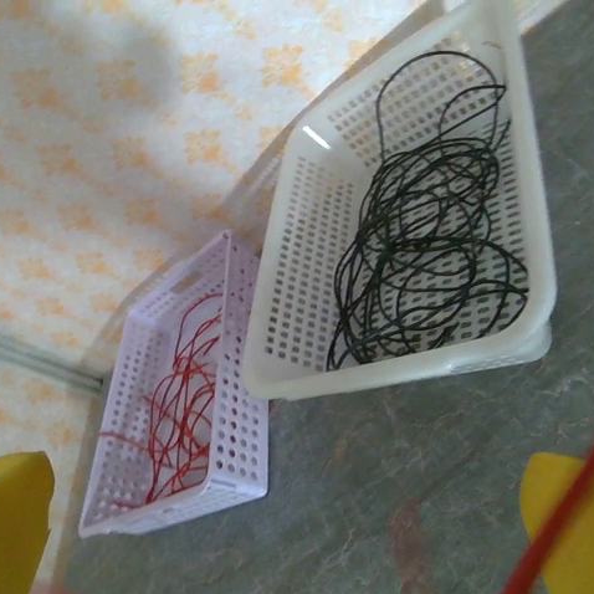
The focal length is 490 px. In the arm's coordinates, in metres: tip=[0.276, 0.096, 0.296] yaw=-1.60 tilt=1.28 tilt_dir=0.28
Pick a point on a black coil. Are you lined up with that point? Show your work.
Black coil: at (419, 260)
Spot straight below the gripper: right of the picture
Error right in the picture ≈ -0.088 m
Error up in the picture ≈ 0.294 m
Picture right, in the arm's axes = (cos(yaw), sin(yaw)) = (cos(-1.60), sin(-1.60)) = (-0.029, -1.000)
Picture up, in the arm's axes = (-sin(yaw), cos(yaw)) = (1.000, -0.029)
Move = error right * picture right + error up * picture up = -0.088 * (-0.029, -1.000) + 0.294 * (1.000, -0.029) = (0.297, 0.079) m
Target = tip + move = (0.276, 0.096) + (0.297, 0.079) = (0.573, 0.175) m
Length of the move = sqrt(0.297^2 + 0.079^2) = 0.307 m
Lined up (within 0.02 m)? 0.307 >= 0.02, so no
